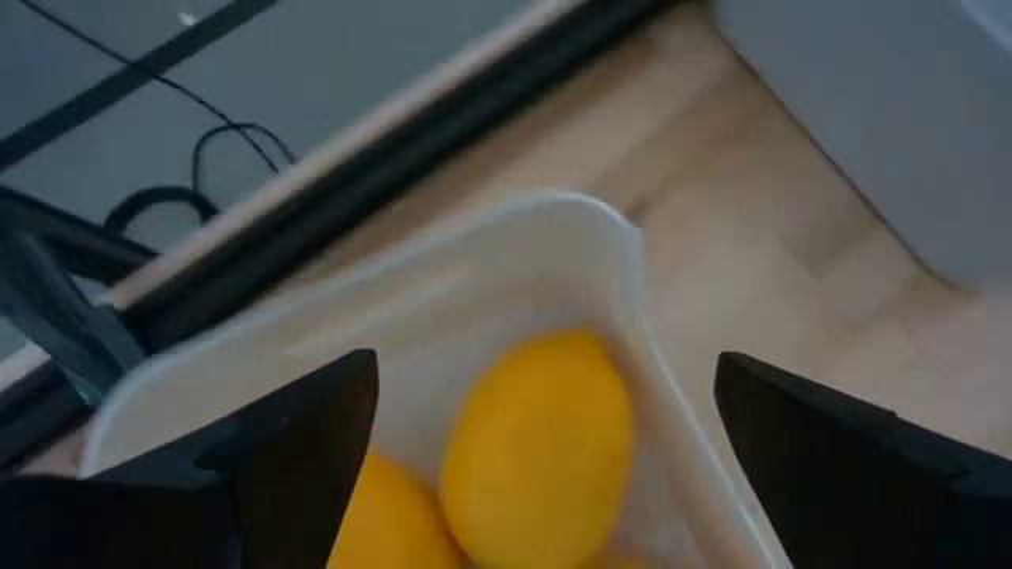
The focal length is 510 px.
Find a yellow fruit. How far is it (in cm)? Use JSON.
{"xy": [539, 452], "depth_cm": 14.3}
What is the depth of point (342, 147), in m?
0.206
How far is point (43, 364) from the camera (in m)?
0.183
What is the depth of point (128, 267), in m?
0.214
